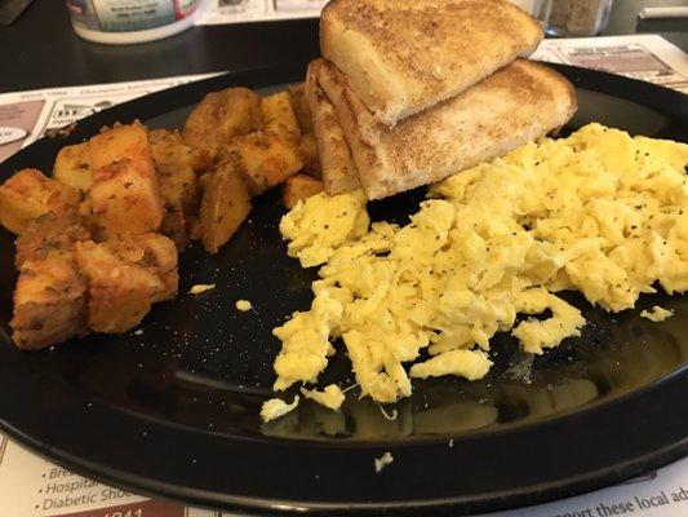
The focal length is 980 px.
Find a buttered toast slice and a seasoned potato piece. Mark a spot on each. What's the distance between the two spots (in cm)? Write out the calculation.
Buttered toast slice: at (449, 127), depth ≈ 40.5 cm
Seasoned potato piece: at (176, 185), depth ≈ 37.1 cm
Difference across the image ≈ 11.0 cm
Depth difference = 40.5 − 37.1 = 3.4 cm
Straight-line distance = √(difference across the image² + depth difference²) = √(11.0² + 3.4²) = 11.5 cm
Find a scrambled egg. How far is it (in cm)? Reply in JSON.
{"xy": [487, 260], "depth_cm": 33.6}
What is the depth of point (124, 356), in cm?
33.2
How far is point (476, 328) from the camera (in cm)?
32.7
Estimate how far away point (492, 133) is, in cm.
40.8
